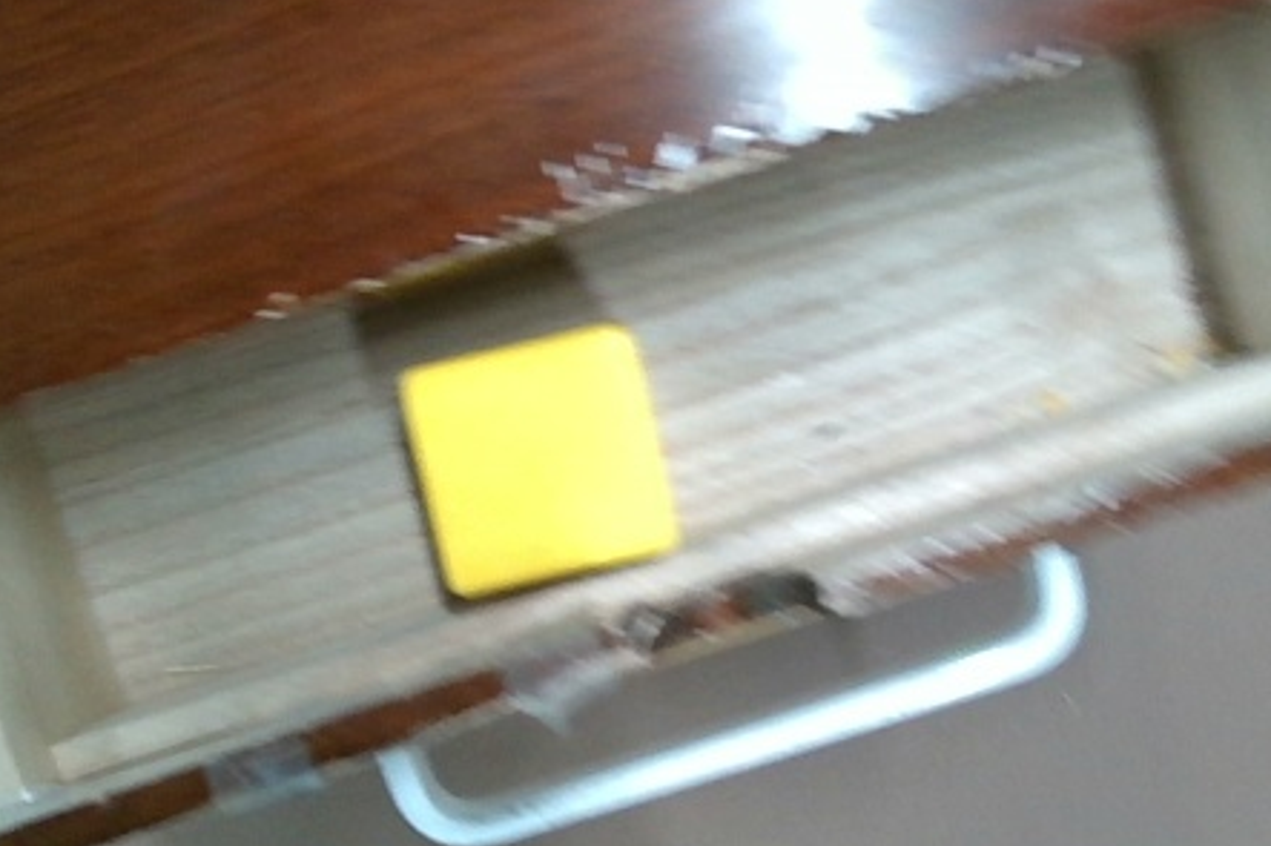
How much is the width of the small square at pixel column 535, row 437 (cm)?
About 5.0 centimetres

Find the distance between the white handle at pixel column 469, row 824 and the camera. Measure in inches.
About 9.9 inches

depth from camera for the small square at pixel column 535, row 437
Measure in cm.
About 23.4 centimetres

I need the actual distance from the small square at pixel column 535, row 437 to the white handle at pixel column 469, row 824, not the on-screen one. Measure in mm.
About 90 millimetres

